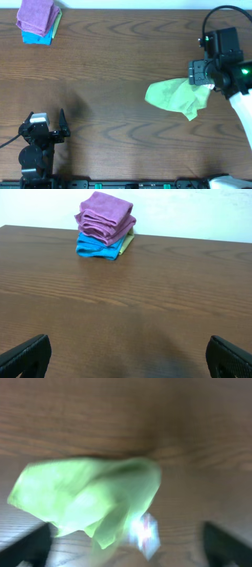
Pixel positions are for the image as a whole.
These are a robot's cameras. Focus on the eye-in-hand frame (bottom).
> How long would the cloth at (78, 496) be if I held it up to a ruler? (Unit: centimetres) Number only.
26.6
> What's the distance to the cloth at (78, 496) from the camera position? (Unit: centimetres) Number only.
31.2
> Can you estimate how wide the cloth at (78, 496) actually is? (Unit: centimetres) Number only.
13.8
